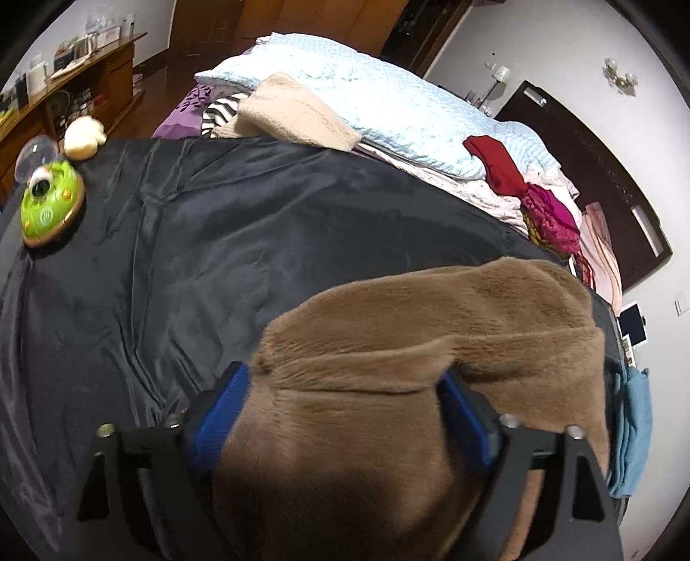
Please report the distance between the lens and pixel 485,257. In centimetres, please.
24.5 cm
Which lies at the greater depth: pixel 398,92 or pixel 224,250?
pixel 398,92
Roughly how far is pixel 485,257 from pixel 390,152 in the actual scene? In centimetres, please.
53.4 cm
